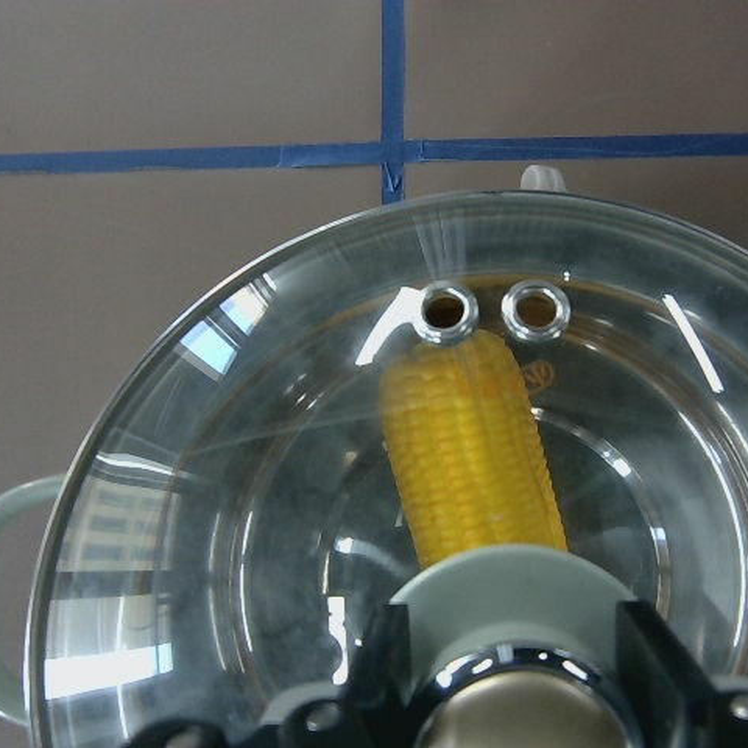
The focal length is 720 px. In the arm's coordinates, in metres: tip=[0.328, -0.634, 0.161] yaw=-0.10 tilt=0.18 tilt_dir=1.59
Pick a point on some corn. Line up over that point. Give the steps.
Corn: pixel (465, 451)
Spot straight below the gripper: (511, 639)
Gap right in the image ≈ -0.011 m
Gap up in the image ≈ 0.040 m
Image right, in the arm's axes = (cos(yaw), sin(yaw)) = (cos(-0.10), sin(-0.10)) = (0.995, -0.100)
Image up, in the arm's axes = (-sin(yaw), cos(yaw)) = (0.100, 0.995)
Move = gap right × image right + gap up × image up = -0.011 × (0.995, -0.100) + 0.040 × (0.100, 0.995) = (-0.007, 0.041) m
Goal = tip + move = (0.328, -0.634) + (-0.007, 0.041) = (0.321, -0.593) m
Distance to move = √((-0.007)² + 0.041²) = 0.042 m
Lined up before moving (within 0.02 m)? 0.042 ≥ 0.02, so no
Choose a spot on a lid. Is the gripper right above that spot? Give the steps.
Lid: pixel (739, 466)
Spot straight below the gripper: (511, 639)
Gap right in the image ≈ 0.077 m
Gap up in the image ≈ 0.034 m
Image right, in the arm's axes = (cos(yaw), sin(yaw)) = (cos(-0.10), sin(-0.10)) = (0.995, -0.100)
Image up, in the arm's axes = (-sin(yaw), cos(yaw)) = (0.100, 0.995)
Move = gap right × image right + gap up × image up = 0.077 × (0.995, -0.100) + 0.034 × (0.100, 0.995) = (0.080, 0.026) m
Goal = tip + move = (0.328, -0.634) + (0.080, 0.026) = (0.408, -0.608) m
Distance to move = √(0.080² + 0.026²) = 0.084 m
Lined up (within 0.02 m)? 0.084 ≥ 0.02, so no
